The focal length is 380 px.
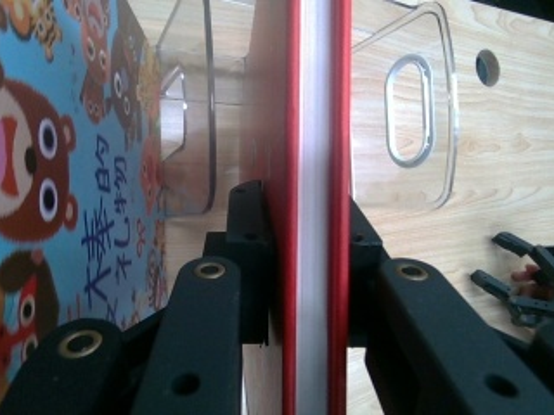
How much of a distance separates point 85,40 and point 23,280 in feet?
0.320

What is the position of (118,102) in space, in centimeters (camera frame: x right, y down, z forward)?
(-7.9, -5.2, 18.2)

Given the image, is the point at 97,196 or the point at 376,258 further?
the point at 97,196

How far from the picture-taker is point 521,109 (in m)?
0.553

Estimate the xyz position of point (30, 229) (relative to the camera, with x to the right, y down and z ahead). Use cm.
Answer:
(-6.7, 0.6, 9.7)

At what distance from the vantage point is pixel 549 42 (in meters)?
0.590

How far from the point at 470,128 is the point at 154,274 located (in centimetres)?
43.5

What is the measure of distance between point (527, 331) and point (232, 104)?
511 millimetres

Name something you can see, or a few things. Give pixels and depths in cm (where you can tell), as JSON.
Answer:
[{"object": "clear plastic holder", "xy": [411, 113]}, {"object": "white page block", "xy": [312, 208], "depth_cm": 7.5}]

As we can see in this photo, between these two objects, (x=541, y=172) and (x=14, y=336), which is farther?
(x=541, y=172)

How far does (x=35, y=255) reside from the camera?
0.326 feet

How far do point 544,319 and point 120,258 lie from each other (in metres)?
0.481

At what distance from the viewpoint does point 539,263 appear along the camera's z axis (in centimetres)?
47.9

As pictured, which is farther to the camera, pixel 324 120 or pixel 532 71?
pixel 532 71

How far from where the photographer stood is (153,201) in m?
0.260

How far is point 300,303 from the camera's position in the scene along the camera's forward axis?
7.4 cm

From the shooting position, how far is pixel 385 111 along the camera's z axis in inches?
12.09

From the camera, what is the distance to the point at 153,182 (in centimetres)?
26.2
